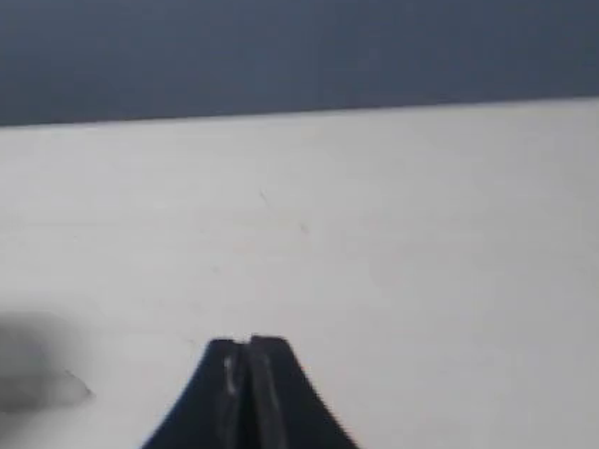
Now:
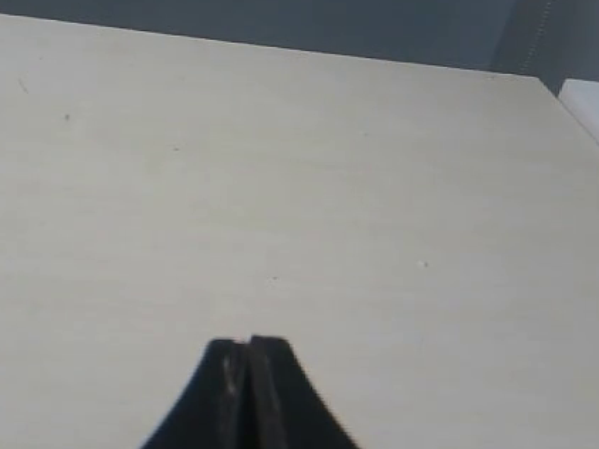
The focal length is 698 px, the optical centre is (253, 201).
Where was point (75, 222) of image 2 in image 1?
[323, 341]
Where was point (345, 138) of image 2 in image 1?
[577, 215]
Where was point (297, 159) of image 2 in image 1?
[526, 249]
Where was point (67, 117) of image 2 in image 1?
[304, 228]
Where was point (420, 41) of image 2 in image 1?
out of view
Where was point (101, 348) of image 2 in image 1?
out of view
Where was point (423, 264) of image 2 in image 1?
out of view
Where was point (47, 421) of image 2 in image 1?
out of view
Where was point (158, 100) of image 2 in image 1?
[382, 196]
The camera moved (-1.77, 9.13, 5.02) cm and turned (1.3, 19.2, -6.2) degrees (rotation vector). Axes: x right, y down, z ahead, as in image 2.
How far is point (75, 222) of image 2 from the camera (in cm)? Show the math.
Match in image 1: (323, 341)
Lens distortion: small
Without the rotation = (323, 341) rotated by (-1.3, -19.2, 6.2) degrees = (69, 356)
Shift in y = 356 − 222 = 134 px
Pixels from centre = 356 − 201 = 155 px
Depth = (focal length × move down − pixels from centre × move ahead) ÷ shift = (698 × 9.13 − 155 × 5.02) ÷ 134 = (6372.74 − 778.1) ÷ 134 = 5594.64 ÷ 134 = 41.8 cm
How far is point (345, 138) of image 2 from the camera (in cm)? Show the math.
Match in image 1: (577, 215)
Lens distortion: small
Without the rotation = (577, 215) rotated by (-1.3, -19.2, 6.2) degrees = (319, 249)
Shift in y = 249 − 138 = 111 px
Pixels from centre = 249 − 201 = 48 px
Depth = (focal length × move down − pixels from centre × move ahead) ÷ shift = (698 × 9.13 − 48 × 5.02) ÷ 111 = (6372.74 − 240.96) ÷ 111 = 6131.78 ÷ 111 = 55.2 cm
